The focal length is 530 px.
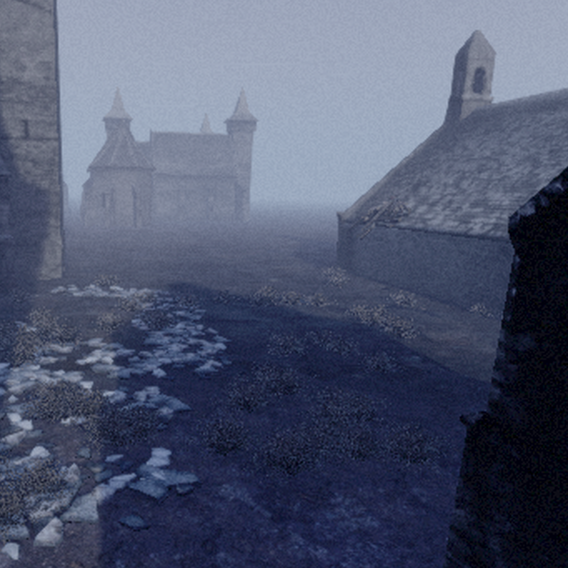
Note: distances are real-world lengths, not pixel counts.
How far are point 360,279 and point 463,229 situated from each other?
7079 millimetres

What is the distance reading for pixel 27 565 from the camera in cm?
556

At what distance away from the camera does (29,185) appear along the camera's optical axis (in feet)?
76.7

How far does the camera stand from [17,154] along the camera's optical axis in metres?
23.0

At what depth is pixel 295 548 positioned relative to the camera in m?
6.51

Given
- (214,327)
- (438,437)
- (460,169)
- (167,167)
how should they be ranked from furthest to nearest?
(167,167)
(460,169)
(214,327)
(438,437)

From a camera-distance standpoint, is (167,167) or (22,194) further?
(167,167)

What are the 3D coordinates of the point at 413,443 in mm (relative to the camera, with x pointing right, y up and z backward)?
(2080, -2698, -9346)

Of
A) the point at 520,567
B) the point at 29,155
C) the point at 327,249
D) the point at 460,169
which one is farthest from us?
the point at 327,249

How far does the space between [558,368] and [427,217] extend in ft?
72.1

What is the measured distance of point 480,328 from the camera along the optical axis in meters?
19.1

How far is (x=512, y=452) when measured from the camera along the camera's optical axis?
4.98 metres

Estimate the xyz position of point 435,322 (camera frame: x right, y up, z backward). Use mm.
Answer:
(5036, -1381, -19698)

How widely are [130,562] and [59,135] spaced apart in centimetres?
2343

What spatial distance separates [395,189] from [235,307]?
14445mm

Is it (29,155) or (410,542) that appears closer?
(410,542)

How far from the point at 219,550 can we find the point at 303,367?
24.7 feet

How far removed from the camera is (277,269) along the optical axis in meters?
31.5

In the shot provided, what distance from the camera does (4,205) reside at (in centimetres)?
2004

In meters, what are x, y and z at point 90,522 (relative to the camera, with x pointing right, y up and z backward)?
(-2.50, -3.08, -6.41)

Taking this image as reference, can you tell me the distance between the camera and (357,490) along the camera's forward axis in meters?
8.02

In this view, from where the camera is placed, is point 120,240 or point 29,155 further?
point 120,240

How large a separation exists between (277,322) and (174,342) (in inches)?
177
